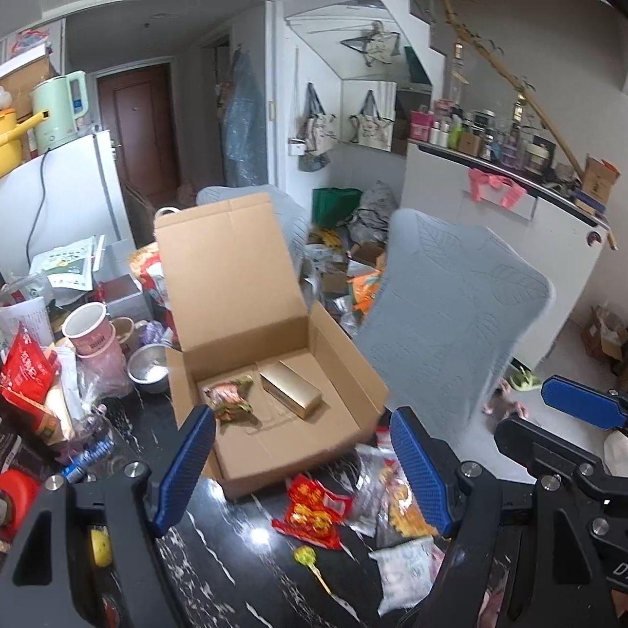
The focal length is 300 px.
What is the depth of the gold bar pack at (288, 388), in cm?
49.1
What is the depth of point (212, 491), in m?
0.381
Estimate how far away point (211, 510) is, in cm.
36.0
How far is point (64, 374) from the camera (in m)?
0.386
